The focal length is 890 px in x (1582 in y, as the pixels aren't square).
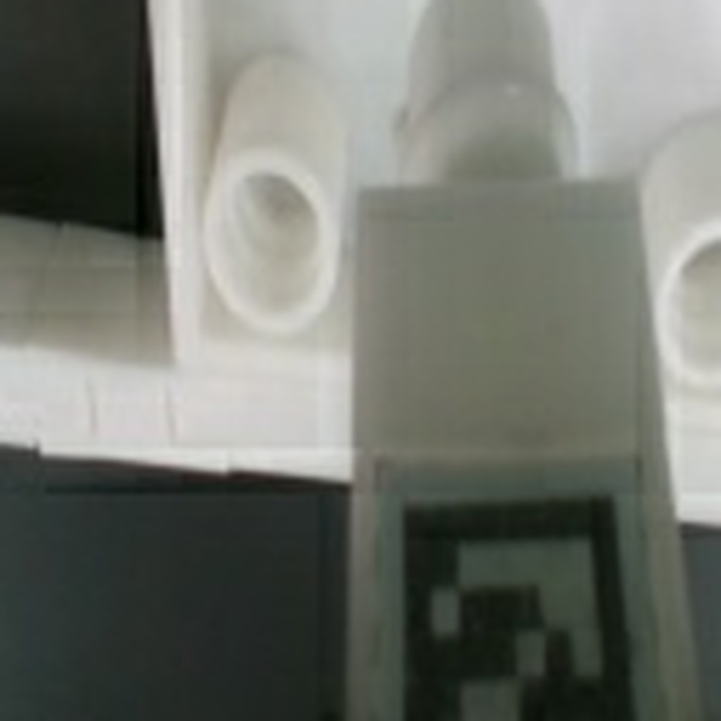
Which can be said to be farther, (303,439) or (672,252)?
(303,439)

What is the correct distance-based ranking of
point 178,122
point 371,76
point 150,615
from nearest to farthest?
point 178,122
point 371,76
point 150,615

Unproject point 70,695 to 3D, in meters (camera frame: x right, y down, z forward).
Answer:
(-0.105, 0.069, 0.347)

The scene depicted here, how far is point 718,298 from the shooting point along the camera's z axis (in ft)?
0.77

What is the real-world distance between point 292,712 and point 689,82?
19.9cm

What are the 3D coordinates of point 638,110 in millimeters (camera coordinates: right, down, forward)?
(74, -37, 231)

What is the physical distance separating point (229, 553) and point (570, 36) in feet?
0.51

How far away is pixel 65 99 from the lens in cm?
24.6

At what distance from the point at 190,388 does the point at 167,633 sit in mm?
99

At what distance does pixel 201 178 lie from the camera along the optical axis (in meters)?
0.23

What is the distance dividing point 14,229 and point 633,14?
0.17m

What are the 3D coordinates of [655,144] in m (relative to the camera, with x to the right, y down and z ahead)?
(0.080, -0.033, 0.235)

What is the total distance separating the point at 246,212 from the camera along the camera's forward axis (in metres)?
0.24

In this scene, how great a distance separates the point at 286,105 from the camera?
0.738 feet

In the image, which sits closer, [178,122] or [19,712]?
[178,122]

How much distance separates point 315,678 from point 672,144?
175 millimetres

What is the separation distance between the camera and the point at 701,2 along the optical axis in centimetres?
21.8

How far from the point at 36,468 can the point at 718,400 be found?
0.21 m

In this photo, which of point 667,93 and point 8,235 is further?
point 8,235

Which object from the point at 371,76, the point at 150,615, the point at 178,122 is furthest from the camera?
the point at 150,615

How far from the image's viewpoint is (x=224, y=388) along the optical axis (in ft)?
0.81

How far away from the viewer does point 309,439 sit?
251 millimetres

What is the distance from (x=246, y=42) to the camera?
23.4 cm
